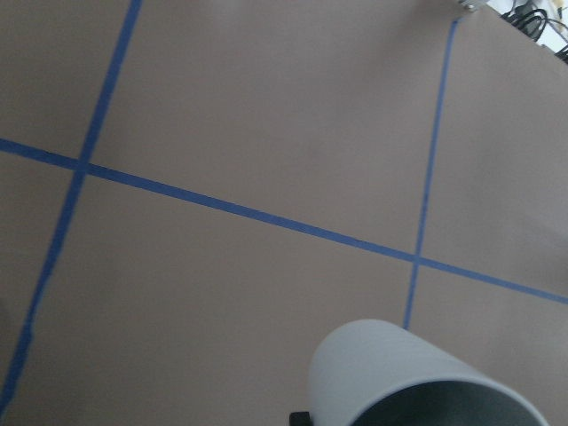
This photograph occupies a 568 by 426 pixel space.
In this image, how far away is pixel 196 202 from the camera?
40.3cm

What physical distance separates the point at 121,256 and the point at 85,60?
0.581 feet

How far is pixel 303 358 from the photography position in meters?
0.446

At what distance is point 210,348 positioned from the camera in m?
0.400

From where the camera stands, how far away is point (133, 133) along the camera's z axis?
0.380m

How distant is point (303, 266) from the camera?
0.452 meters

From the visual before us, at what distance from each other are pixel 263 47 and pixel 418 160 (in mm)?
245

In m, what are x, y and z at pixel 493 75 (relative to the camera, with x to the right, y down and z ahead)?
(0.316, -0.211, 0.622)

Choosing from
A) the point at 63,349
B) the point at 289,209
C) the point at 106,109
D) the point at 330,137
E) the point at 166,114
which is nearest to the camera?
the point at 63,349

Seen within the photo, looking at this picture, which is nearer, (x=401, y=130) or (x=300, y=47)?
(x=300, y=47)

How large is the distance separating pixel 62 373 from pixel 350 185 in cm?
34.3

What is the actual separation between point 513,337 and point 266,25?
54.9 centimetres

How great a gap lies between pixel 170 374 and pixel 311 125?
297mm

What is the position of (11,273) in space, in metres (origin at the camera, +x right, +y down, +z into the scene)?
(-0.219, 0.047, 0.330)

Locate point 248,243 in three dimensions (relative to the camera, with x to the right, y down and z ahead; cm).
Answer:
(-3.7, 2.9, 42.5)

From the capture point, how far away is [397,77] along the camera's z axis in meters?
0.532

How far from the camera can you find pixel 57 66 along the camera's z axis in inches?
13.99

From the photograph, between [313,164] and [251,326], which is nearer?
[251,326]

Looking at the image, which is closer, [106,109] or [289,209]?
[106,109]

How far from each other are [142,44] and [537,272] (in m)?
0.637

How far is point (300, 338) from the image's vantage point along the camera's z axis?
44.5 centimetres

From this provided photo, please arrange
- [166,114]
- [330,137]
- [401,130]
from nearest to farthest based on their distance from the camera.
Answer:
[166,114]
[330,137]
[401,130]

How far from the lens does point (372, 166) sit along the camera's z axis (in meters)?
0.505
